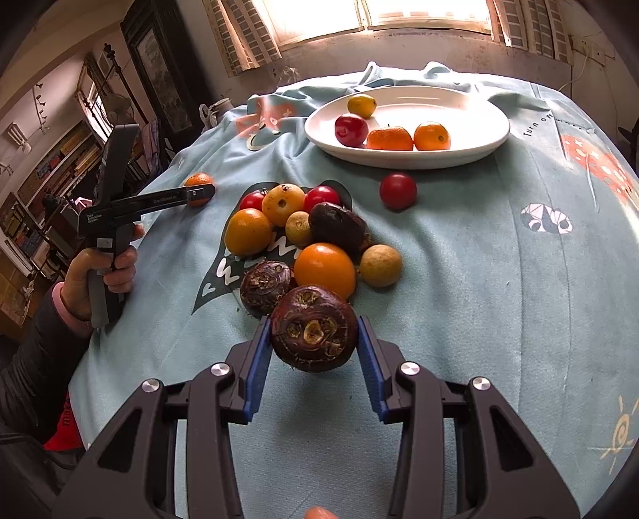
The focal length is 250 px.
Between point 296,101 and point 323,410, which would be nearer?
point 323,410

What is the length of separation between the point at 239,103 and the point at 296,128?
1.36 metres

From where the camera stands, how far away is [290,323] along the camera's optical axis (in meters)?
0.11

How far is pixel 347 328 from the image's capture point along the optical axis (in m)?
0.11

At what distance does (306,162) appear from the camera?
0.26 meters

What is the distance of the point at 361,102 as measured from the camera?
287 mm

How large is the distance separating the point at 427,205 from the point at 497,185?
76 millimetres

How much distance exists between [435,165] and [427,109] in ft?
0.61

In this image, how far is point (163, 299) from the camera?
20.8cm

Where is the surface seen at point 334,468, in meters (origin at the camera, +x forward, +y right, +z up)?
(0.090, 0.009, -0.104)

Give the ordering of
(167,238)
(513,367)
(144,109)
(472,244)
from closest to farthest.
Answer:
1. (513,367)
2. (472,244)
3. (167,238)
4. (144,109)

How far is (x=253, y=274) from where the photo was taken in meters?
0.16

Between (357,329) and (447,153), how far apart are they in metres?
0.16

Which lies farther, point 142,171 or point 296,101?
point 142,171

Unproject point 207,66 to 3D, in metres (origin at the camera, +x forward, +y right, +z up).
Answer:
(1.126, -0.723, 1.284)

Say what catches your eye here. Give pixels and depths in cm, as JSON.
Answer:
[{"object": "dark brown round fruit", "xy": [314, 328], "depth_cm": 10.7}]

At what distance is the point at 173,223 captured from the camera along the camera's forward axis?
293 millimetres

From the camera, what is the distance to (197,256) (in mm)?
230
